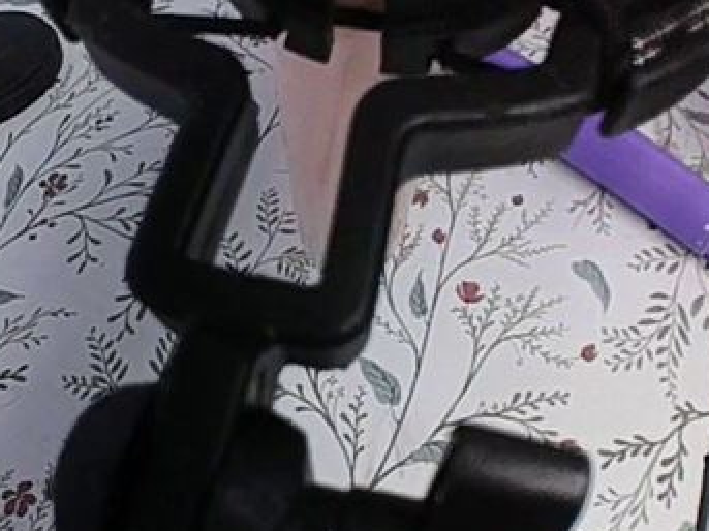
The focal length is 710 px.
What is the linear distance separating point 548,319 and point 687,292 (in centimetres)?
7.4

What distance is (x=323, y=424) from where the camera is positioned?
0.846 ft

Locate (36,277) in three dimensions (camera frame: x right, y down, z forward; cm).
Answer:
(-14.1, 0.5, 29.1)

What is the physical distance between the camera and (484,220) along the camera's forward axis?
32.3 cm

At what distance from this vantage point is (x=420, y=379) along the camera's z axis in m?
0.27

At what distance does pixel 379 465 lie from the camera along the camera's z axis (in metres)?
0.25

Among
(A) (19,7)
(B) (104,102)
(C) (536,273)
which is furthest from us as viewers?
(A) (19,7)

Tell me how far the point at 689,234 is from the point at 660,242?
0.67 inches

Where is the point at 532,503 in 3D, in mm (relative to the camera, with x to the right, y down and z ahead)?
(13, 17, 48)

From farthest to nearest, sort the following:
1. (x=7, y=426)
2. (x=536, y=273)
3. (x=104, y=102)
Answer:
(x=104, y=102) > (x=536, y=273) > (x=7, y=426)

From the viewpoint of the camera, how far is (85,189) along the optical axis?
0.33m

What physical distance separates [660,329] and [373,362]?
0.13m

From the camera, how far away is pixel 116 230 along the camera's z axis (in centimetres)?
31.0

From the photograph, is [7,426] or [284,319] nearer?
[284,319]

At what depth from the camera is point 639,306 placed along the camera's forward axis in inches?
11.73

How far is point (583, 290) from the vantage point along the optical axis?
0.30 m

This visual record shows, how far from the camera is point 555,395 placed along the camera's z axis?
26.9 cm

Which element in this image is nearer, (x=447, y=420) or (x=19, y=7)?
(x=447, y=420)

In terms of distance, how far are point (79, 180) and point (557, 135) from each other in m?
0.31

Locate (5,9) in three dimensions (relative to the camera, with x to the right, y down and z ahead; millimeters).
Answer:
(-240, -185, 431)

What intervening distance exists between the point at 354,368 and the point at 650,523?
0.427ft

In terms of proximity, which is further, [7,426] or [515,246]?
[515,246]

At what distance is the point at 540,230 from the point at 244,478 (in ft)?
0.95
